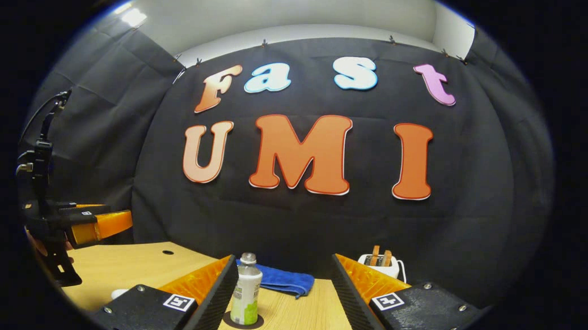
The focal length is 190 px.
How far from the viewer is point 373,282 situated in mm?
83

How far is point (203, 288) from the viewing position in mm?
74

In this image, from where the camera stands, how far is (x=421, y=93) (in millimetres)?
550

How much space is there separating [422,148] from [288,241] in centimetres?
58.2

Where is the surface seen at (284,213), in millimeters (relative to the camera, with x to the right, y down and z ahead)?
(-30, 179, 574)

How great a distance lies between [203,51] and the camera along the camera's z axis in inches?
40.71

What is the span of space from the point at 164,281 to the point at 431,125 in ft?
3.46

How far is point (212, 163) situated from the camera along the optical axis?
677 mm

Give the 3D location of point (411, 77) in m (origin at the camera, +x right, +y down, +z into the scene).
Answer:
(0.516, -0.446, 0.578)

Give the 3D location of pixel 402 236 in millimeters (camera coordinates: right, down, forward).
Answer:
(355, 249, 464)

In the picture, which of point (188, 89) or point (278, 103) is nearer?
point (278, 103)

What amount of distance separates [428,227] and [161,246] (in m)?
1.06

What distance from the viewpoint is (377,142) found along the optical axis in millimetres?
550

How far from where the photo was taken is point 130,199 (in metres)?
0.68

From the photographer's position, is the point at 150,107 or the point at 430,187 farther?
the point at 150,107

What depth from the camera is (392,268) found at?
0.33 m

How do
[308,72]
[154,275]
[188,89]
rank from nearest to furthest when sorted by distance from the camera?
[154,275]
[308,72]
[188,89]

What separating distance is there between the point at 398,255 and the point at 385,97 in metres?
0.64

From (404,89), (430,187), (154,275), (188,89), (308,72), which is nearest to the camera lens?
(154,275)

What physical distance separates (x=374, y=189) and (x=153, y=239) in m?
1.02

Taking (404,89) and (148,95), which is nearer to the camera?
(404,89)

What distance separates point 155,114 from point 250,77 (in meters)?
0.69

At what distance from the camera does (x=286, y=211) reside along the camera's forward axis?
1.880 ft
